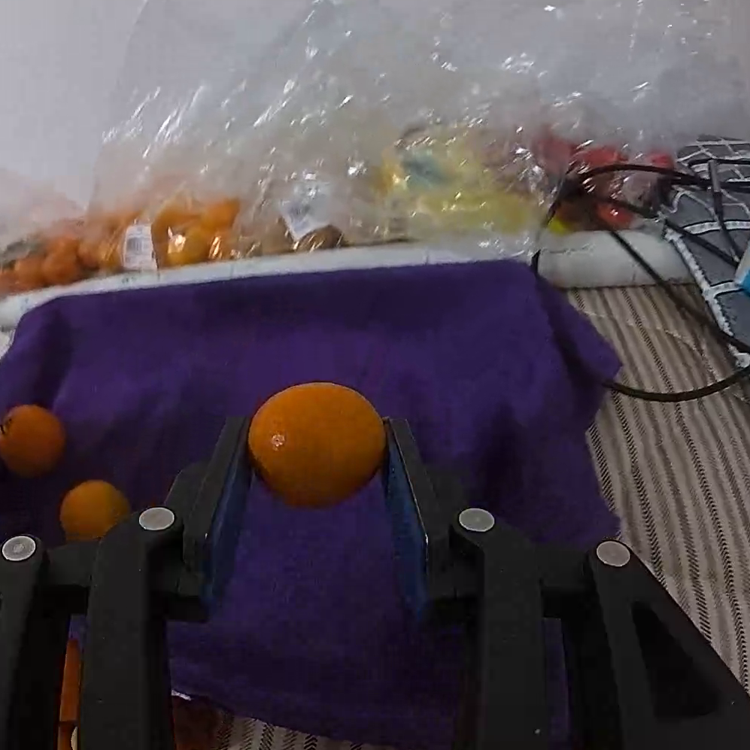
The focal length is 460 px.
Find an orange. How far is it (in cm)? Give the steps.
Position in the image: (317, 441)
Opposite edges: (265, 482), (368, 401)
Size in pixels = √((368 − 265)² + (482 − 401)²) = 131 px
Real size ≈ 3.1 cm
Distance from the camera = focal length × real size ÷ size in pixels = 460 × 3.1 ÷ 131 = 10.9 cm
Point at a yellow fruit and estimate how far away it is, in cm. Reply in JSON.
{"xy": [92, 506], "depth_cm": 17.3}
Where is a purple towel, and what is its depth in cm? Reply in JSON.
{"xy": [314, 642], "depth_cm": 13.5}
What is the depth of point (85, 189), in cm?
45.5
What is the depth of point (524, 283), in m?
0.21
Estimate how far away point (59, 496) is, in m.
0.21
